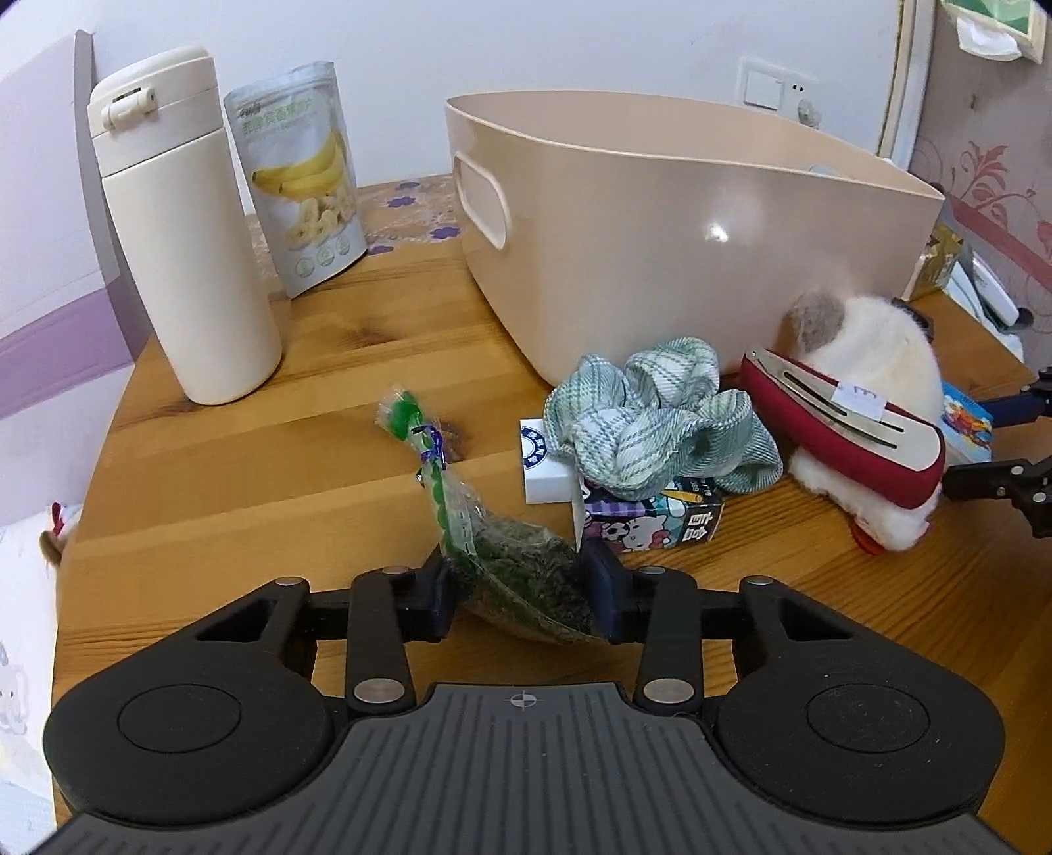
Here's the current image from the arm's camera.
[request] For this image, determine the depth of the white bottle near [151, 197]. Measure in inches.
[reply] roughly 5.6in
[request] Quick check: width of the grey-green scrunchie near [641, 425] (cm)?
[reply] roughly 7.2cm
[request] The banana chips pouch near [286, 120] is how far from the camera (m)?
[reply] roughly 0.242m
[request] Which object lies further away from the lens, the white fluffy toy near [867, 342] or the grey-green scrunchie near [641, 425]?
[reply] the white fluffy toy
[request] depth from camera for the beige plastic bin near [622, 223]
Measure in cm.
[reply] roughly 15.1cm
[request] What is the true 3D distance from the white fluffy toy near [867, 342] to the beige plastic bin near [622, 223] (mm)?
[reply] roughly 148mm
